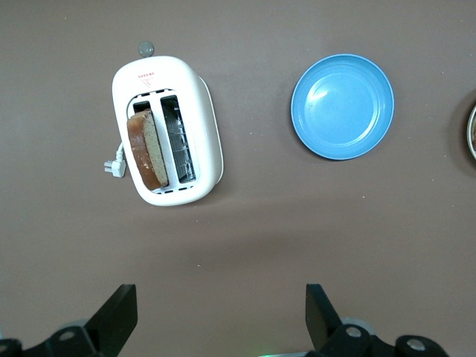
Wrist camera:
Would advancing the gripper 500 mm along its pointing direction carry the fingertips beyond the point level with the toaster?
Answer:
yes
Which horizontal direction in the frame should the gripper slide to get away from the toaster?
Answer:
right
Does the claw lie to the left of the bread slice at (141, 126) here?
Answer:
no
